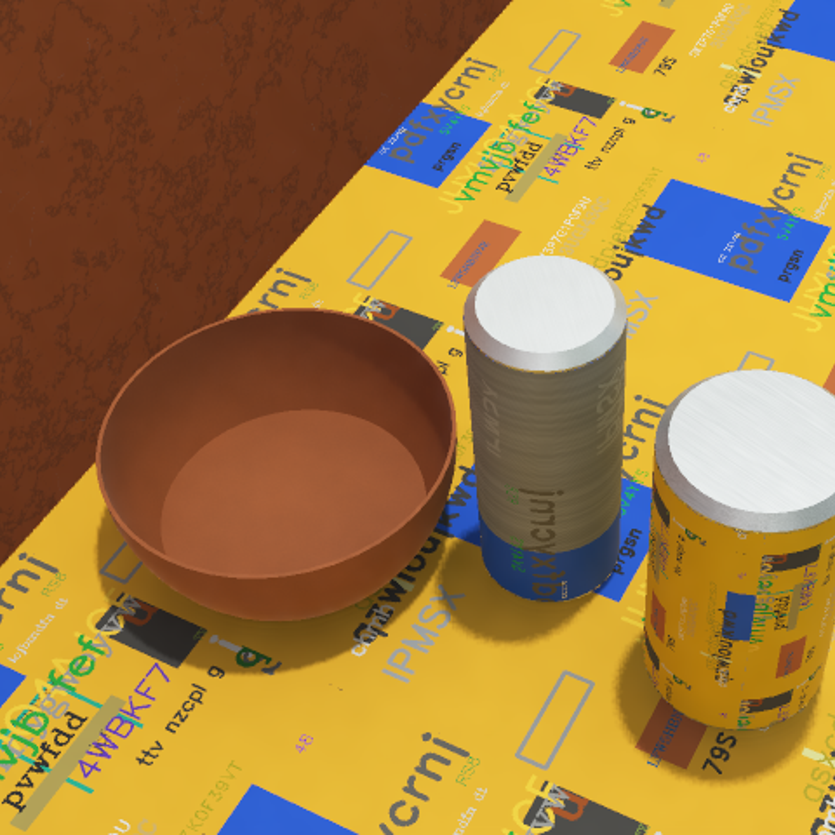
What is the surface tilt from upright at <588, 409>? ~0°
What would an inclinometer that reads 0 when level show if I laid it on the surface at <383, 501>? ~0°
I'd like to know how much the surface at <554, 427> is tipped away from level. ~90°
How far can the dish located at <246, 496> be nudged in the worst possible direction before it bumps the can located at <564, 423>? ~0.01 m
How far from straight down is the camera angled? ~42°
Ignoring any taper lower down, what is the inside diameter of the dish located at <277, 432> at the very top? ~0.13 m
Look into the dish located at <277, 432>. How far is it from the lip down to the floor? ~0.04 m
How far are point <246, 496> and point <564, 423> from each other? ~0.17 m
